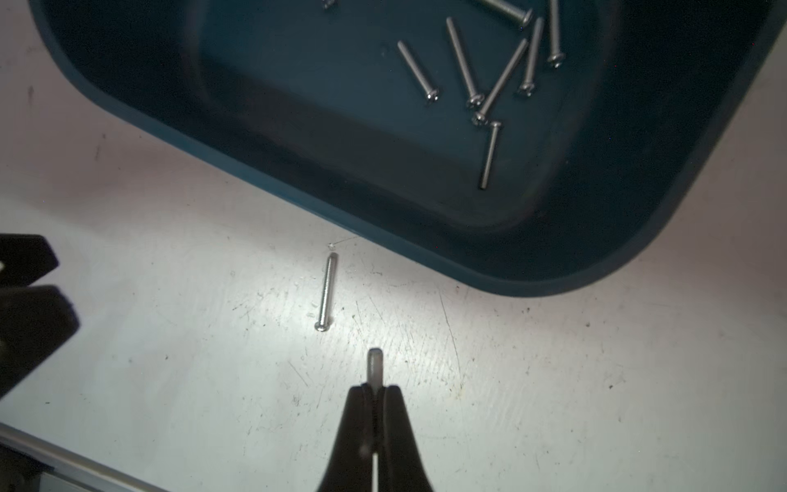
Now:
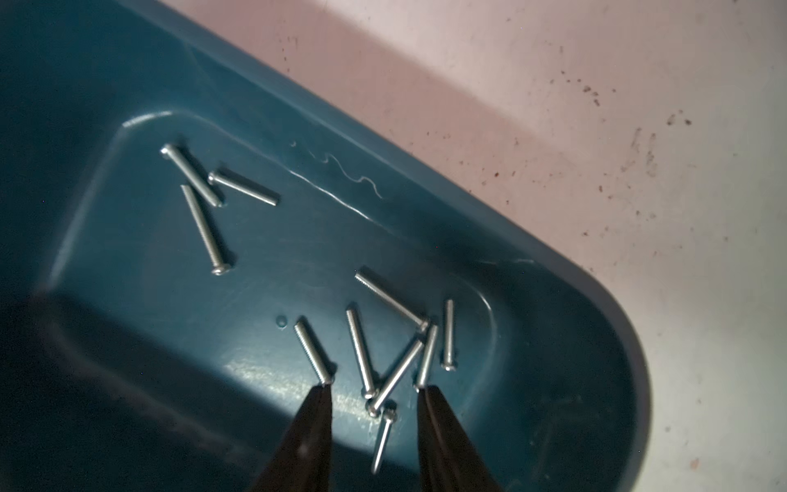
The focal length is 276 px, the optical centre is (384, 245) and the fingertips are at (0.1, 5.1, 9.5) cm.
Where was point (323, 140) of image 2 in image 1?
out of view
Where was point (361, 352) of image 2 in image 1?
[462, 59]
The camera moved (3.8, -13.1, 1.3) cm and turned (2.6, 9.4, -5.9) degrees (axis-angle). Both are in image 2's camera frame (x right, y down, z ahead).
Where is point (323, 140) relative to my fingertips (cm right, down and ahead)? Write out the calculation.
Same point in image 1: out of view, so can't triangulate
Depth by eye ≈ 8.8 cm
Right of the camera ≈ -1.9 cm
Down from the camera ≈ -3.2 cm
From the fingertips = (right, down, depth) − fingertips = (-1.9, -3.2, 8.8) − (0.1, 5.1, 9.5) = (-2.0, -8.3, -0.7) cm
Would the fingertips close on that exact spot? no
